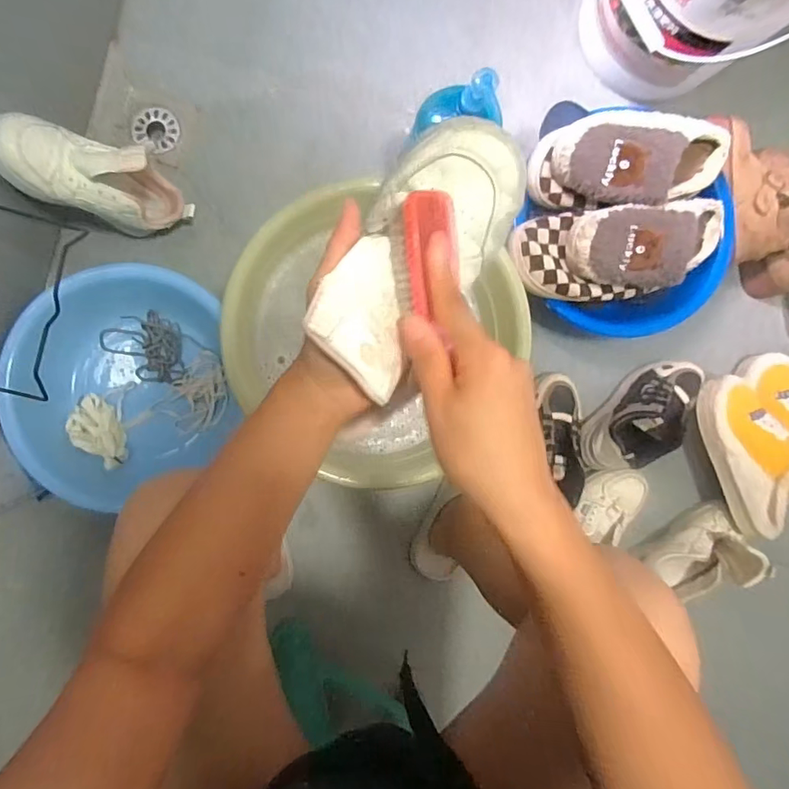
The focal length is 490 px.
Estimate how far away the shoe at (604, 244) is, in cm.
68.5
